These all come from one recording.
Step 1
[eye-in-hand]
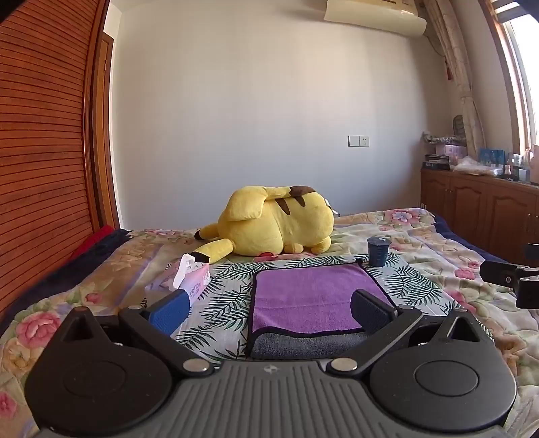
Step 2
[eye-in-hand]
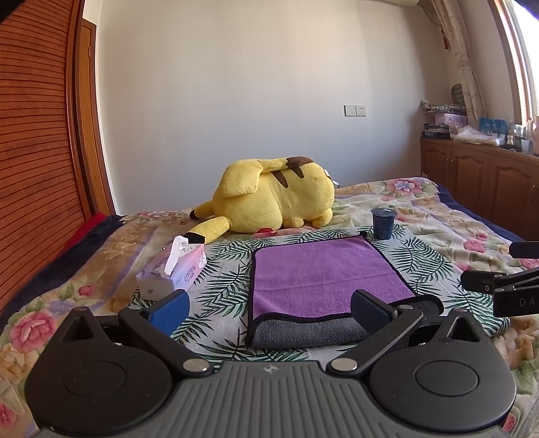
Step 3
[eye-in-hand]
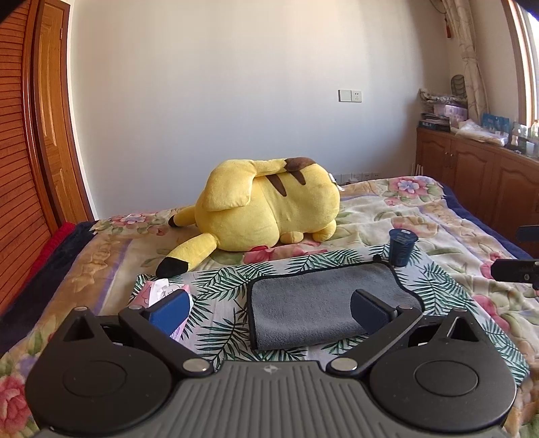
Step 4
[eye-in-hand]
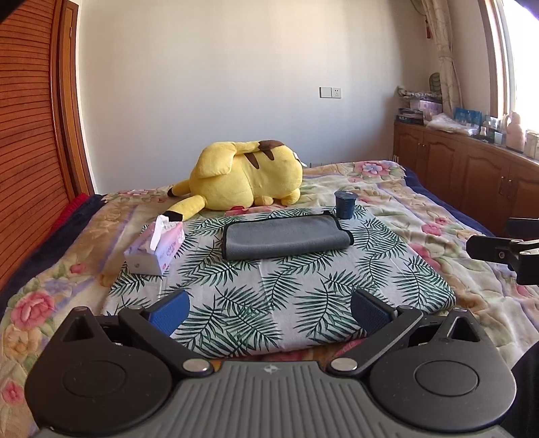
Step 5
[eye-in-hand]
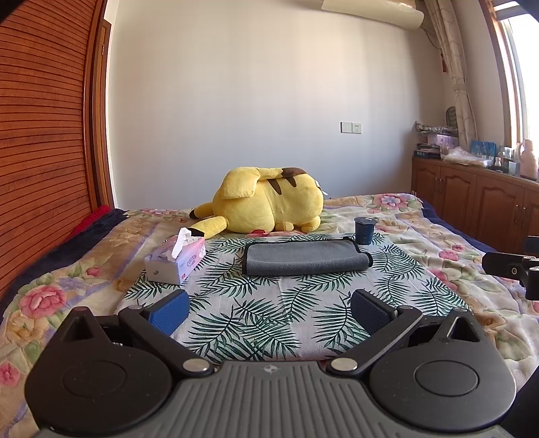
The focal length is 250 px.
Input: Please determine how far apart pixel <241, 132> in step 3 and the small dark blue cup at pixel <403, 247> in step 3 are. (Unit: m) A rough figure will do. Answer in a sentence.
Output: I'd say 1.3 m.
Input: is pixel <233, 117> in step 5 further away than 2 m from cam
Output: no
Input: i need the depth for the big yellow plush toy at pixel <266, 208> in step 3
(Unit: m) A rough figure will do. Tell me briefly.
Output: Roughly 0.6 m.
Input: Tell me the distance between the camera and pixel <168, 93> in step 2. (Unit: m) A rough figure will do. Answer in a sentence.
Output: It's about 1.4 m away.
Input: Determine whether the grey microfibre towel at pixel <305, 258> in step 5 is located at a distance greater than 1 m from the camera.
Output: no
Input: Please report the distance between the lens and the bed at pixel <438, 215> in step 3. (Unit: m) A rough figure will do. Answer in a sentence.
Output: I'd say 0.7 m.
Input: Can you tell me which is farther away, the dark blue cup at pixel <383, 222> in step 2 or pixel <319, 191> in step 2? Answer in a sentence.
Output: My answer is pixel <319, 191> in step 2.
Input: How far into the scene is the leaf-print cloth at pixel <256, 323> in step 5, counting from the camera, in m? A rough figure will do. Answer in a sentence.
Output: That's 0.4 m.
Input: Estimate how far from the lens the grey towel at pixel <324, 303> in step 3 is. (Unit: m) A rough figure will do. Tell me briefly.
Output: Depth: 0.4 m.
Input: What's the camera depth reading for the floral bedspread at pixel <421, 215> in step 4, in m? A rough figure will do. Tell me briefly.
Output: About 0.7 m from the camera.
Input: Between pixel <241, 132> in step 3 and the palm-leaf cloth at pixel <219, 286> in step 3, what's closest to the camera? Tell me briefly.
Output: The palm-leaf cloth at pixel <219, 286> in step 3, it seems.
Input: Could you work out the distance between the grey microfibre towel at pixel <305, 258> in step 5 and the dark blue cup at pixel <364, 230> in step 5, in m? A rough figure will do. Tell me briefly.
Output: ~0.2 m
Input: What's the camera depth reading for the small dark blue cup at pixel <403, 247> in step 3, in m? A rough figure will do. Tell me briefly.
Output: 0.5 m, roughly.
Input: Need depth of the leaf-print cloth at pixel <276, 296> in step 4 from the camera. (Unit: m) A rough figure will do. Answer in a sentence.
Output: It's about 0.4 m away.
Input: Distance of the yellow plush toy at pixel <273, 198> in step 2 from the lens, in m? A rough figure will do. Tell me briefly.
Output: Around 0.7 m.
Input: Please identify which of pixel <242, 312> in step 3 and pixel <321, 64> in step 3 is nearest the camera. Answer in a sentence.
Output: Pixel <242, 312> in step 3 is nearer.
